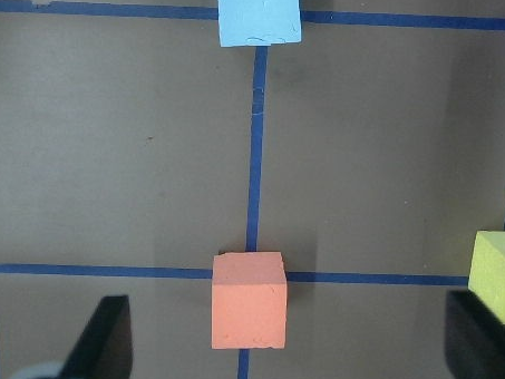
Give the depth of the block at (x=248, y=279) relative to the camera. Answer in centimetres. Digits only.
42.7
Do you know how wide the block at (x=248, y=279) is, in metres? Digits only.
0.060
